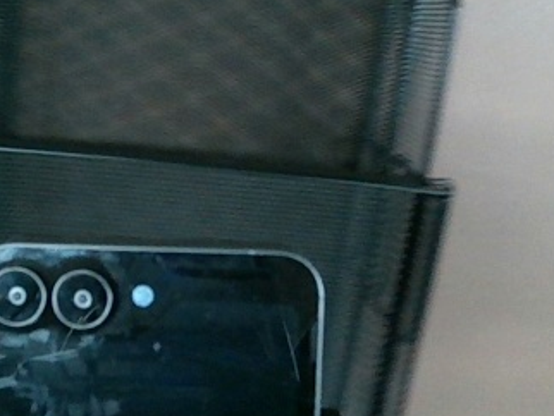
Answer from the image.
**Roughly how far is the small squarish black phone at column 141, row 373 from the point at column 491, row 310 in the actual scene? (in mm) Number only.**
431

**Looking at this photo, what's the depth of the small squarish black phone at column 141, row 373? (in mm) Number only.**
138

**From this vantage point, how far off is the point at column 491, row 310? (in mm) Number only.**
524

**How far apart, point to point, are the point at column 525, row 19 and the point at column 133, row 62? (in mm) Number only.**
264

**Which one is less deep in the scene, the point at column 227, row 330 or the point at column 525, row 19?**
point at column 227, row 330

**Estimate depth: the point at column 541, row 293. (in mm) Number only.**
526

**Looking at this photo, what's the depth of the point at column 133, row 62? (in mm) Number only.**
431

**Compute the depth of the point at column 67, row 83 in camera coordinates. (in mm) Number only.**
428

